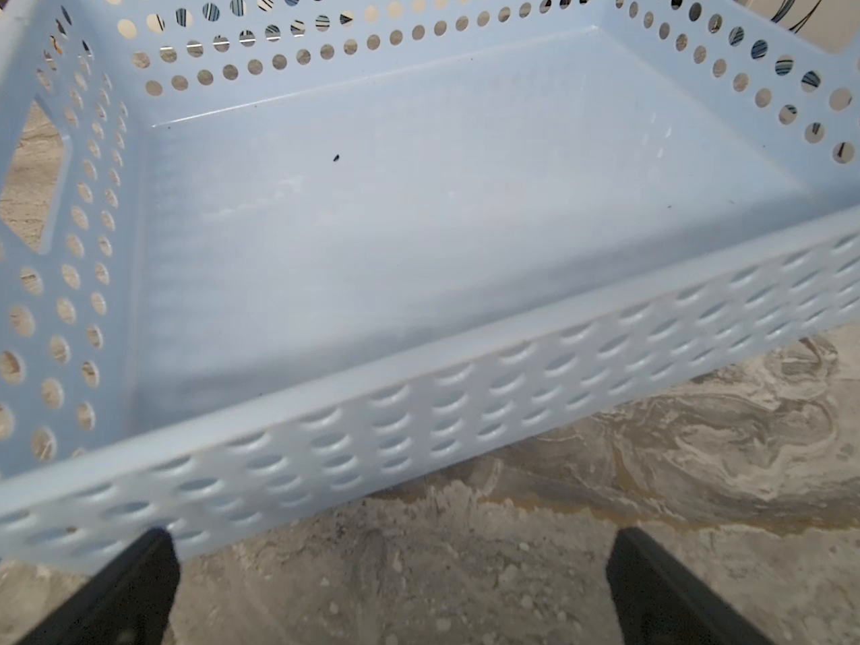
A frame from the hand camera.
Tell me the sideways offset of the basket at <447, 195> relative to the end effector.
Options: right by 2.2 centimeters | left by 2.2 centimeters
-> right by 2.2 centimeters
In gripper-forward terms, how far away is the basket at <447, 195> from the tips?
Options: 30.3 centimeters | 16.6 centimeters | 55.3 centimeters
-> 16.6 centimeters
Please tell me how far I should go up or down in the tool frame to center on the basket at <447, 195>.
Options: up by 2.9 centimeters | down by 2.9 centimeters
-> up by 2.9 centimeters
